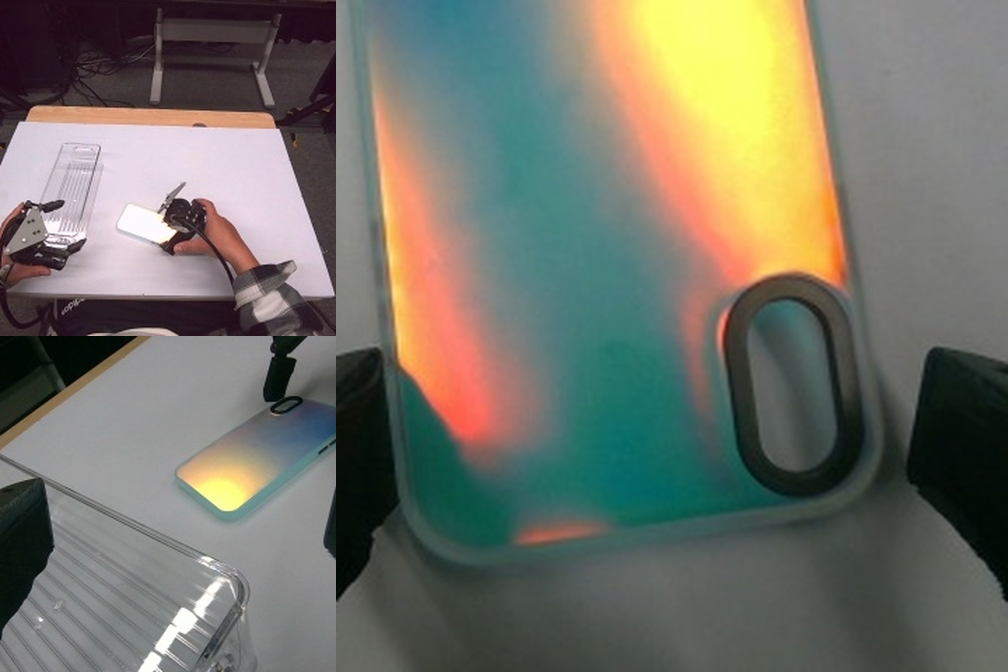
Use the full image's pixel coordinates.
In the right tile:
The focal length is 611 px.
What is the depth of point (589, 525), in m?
0.10
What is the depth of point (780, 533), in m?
0.10
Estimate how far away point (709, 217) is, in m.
0.10
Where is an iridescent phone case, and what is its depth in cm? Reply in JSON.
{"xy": [605, 253], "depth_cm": 10.4}
